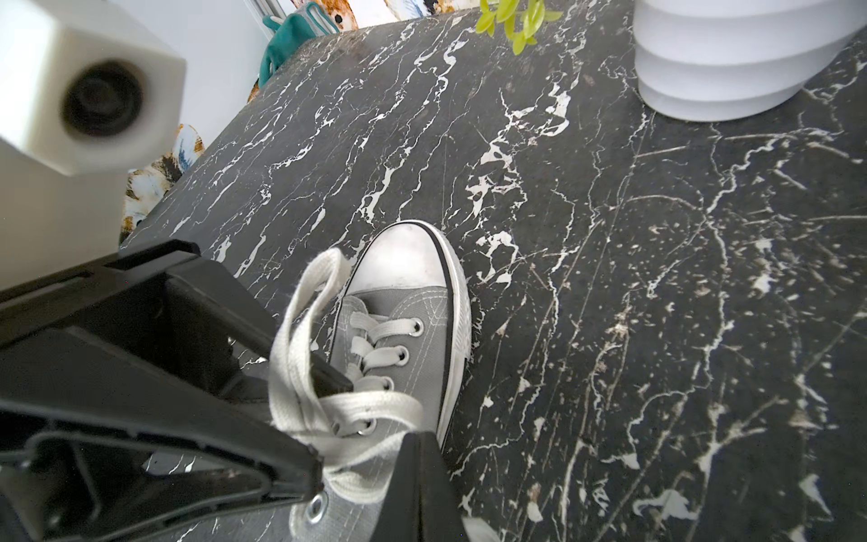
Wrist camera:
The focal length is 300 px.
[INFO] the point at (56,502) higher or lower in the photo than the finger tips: lower
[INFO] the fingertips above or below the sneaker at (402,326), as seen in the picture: below
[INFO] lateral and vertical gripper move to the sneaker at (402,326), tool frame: 18mm left / 28mm down
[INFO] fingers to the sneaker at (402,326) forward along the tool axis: 100mm
